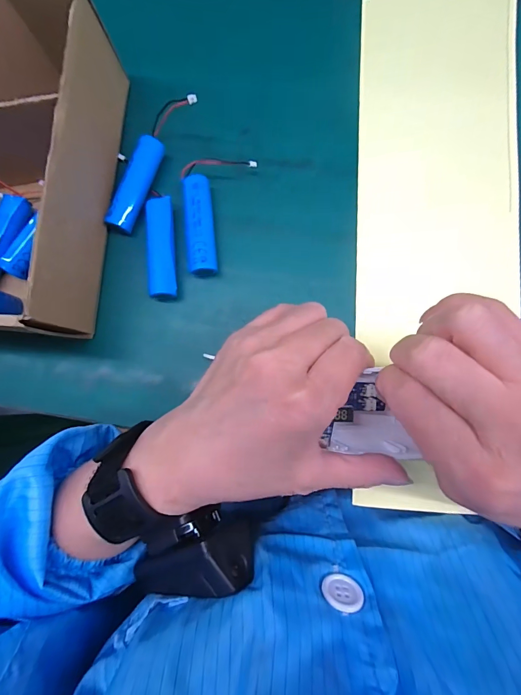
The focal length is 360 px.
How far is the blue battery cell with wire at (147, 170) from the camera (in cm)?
25.3
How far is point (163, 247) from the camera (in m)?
0.241
